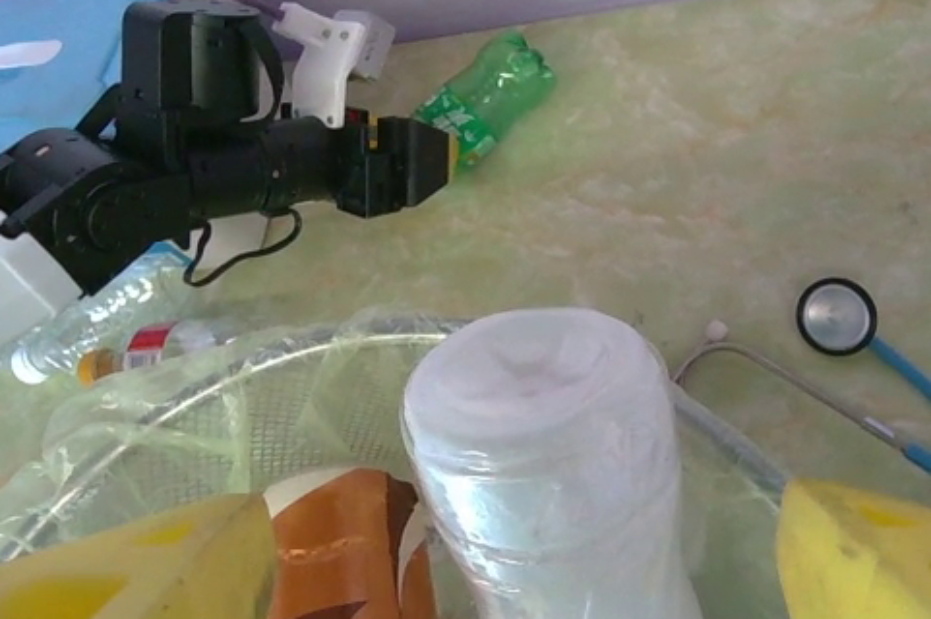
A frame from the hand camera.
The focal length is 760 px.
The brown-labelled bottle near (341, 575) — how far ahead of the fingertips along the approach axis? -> 8.9 centimetres
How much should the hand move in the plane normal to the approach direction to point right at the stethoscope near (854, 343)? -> right 19.7 centimetres, down 17.0 centimetres
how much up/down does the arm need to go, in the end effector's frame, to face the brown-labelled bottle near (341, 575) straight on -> down 11.4 centimetres
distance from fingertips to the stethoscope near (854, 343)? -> 39.5 centimetres
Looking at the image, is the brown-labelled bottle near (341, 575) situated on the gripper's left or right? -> left
